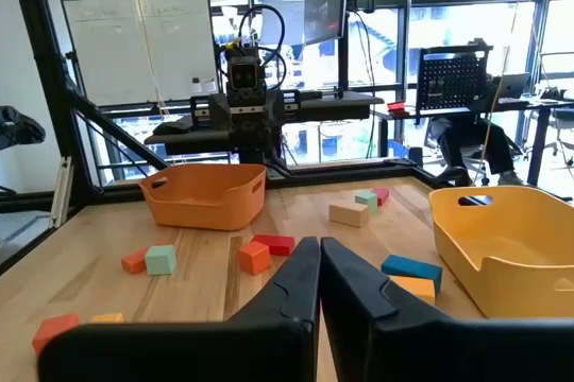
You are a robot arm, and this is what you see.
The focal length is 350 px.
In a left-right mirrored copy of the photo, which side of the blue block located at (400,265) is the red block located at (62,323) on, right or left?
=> right
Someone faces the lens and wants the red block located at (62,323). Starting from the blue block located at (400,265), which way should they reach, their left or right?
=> right
